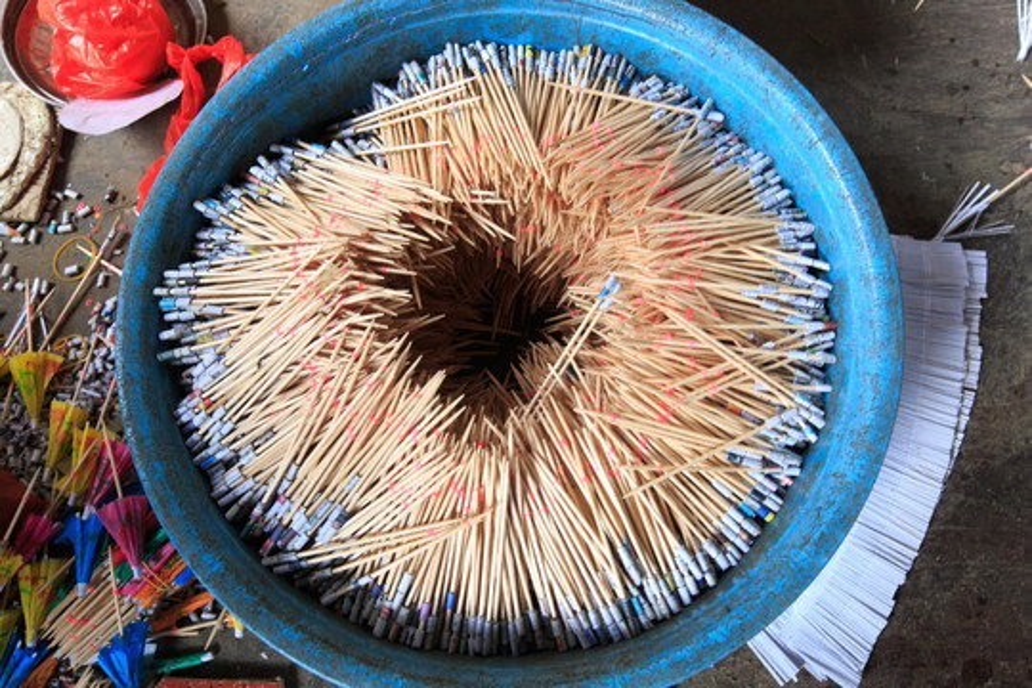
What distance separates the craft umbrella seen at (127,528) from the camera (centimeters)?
77.6 cm.
